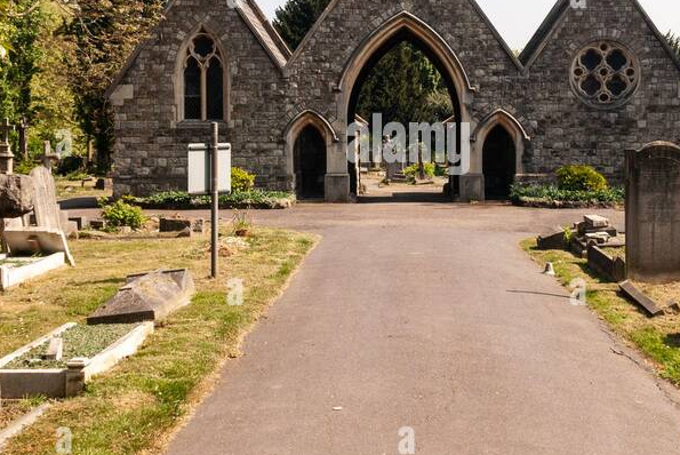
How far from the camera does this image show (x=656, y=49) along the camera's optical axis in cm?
3129

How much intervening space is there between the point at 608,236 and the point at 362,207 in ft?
44.2

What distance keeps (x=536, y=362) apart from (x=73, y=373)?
489 cm

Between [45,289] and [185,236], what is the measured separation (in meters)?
7.08

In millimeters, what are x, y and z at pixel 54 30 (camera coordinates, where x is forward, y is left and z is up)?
(40812, 13457, 9395)

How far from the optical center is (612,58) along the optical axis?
3162 centimetres

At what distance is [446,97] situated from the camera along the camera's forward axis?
55.0 m

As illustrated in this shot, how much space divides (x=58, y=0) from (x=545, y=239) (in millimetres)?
14520

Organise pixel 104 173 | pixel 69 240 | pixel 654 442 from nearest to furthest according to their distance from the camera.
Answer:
1. pixel 654 442
2. pixel 69 240
3. pixel 104 173

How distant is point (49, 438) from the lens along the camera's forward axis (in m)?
7.24

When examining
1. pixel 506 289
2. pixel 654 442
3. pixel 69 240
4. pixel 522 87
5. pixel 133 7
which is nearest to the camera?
pixel 654 442

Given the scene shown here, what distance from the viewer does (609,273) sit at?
48.4 ft

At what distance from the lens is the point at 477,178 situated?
3158 cm

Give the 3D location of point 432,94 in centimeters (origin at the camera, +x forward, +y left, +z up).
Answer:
(5382, -604, 864)

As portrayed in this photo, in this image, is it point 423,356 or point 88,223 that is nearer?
point 423,356

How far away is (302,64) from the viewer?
31.9m

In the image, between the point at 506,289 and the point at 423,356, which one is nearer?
the point at 423,356

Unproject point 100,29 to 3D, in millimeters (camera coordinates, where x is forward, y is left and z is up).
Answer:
(33563, 9331, 7802)

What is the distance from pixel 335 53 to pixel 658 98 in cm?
1250

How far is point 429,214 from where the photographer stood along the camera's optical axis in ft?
89.6

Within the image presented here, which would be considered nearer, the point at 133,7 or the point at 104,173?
the point at 133,7

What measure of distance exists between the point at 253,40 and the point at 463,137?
8779 millimetres

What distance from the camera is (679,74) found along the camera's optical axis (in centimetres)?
3113
